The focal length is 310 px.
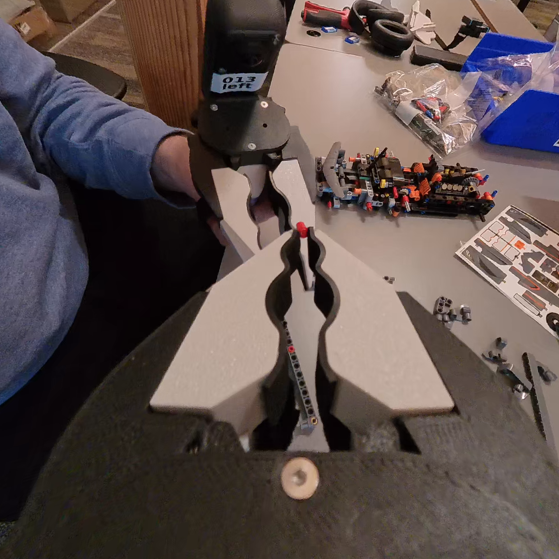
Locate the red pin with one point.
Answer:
(301, 229)

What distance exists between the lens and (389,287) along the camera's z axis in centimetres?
9.4

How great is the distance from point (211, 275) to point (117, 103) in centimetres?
24.2

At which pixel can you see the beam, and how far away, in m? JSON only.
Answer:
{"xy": [300, 381], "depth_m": 0.287}

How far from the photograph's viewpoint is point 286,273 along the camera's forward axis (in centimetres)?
10.3

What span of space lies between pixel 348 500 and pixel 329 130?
0.541 meters

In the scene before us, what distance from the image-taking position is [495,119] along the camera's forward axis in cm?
47.6

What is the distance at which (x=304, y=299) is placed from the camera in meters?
0.339

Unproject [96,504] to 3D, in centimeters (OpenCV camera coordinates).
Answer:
(-2.7, 3.3, 5.1)

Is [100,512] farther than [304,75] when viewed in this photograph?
No

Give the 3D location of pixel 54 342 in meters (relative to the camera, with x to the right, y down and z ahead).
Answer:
(-0.242, 0.066, 0.367)

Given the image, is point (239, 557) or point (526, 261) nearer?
point (239, 557)

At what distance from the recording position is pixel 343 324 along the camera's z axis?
0.083 m

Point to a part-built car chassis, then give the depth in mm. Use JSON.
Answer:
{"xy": [403, 187], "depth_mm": 403}

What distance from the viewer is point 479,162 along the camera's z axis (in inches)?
19.26

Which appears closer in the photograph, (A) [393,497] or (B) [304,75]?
(A) [393,497]

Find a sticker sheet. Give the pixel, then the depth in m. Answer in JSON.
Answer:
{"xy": [528, 268], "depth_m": 0.377}

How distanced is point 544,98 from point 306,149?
1.501 feet

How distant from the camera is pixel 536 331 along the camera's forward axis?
335 millimetres

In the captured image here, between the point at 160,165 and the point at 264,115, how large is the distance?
136 millimetres

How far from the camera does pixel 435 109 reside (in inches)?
19.95
